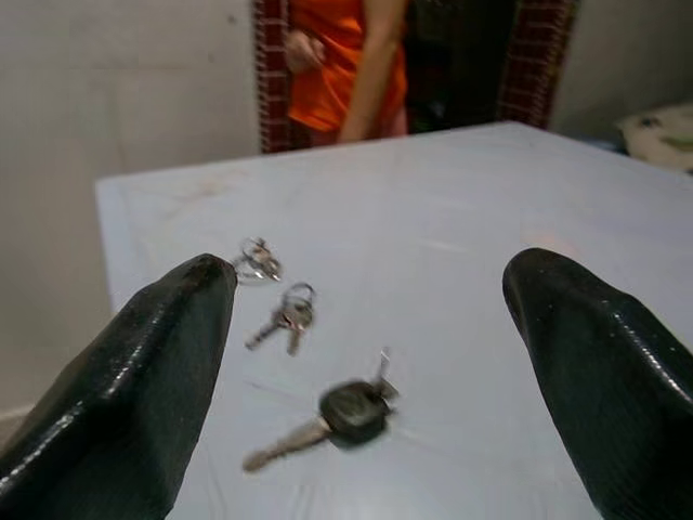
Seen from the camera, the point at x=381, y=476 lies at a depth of 8.5in.
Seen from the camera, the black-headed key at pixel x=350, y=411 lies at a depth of 9.3in.
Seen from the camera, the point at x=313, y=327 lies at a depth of 12.3in.
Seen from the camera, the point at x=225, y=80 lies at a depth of 36.5in.
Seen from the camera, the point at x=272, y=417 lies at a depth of 9.7in.
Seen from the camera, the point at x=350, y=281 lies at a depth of 14.4in.
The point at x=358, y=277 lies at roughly 14.6in from the camera.
